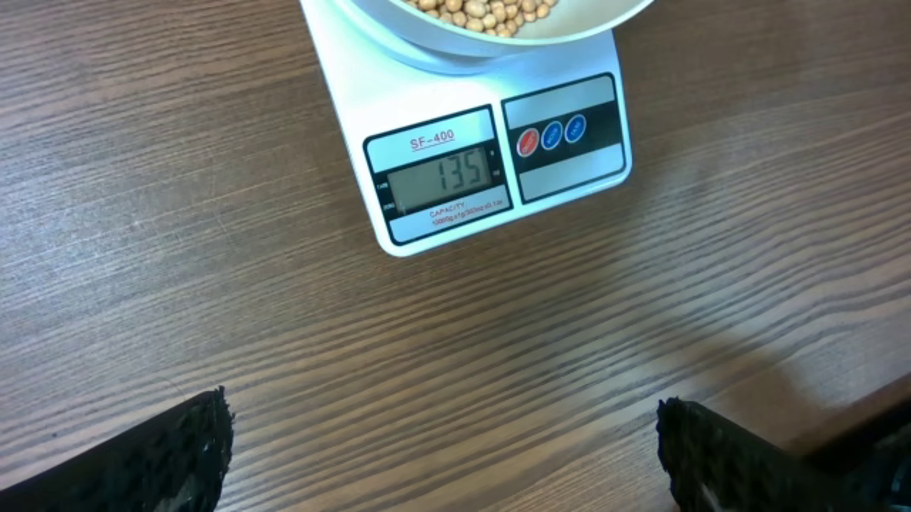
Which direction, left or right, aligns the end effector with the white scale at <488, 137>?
Should be right.
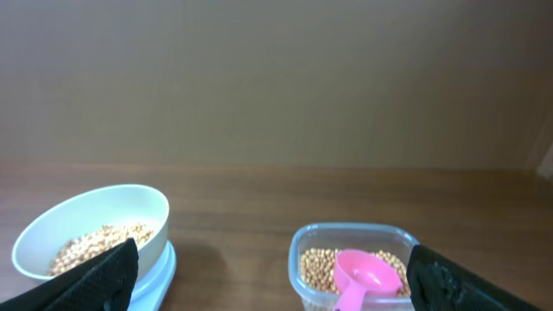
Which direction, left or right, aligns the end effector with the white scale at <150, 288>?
Should be left.
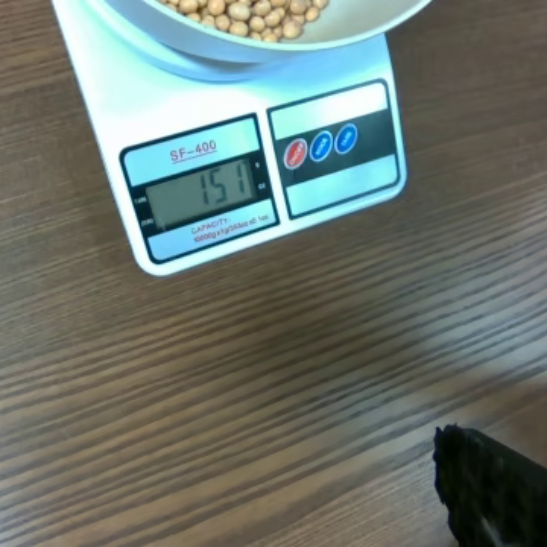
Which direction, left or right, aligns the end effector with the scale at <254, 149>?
Should be right.
